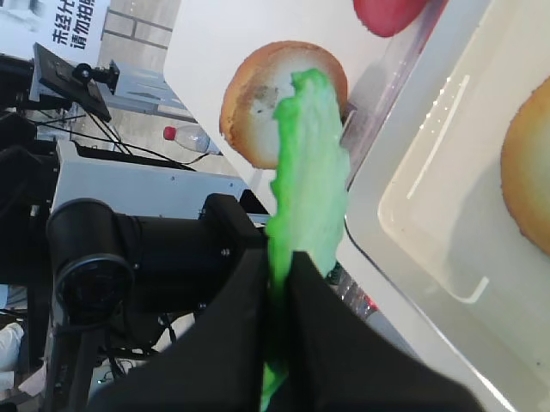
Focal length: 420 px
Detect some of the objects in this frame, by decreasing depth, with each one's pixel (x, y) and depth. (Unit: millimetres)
- white paper sign: [71, 29]; 2367 mm
- plastic bottle: [192, 137]; 1048 mm
- round bread bun: [263, 79]; 278 mm
- white plastic tray: [427, 208]; 270 mm
- round bread bun: [525, 154]; 211 mm

